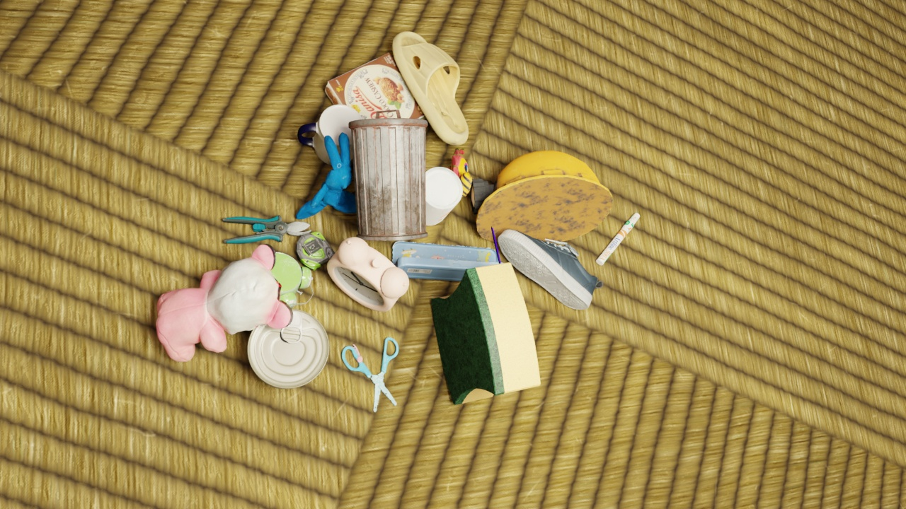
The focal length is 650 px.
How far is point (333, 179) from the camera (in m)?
1.089
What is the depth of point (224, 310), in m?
0.977
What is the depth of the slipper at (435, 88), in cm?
124.3
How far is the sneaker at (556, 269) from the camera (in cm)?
124.1
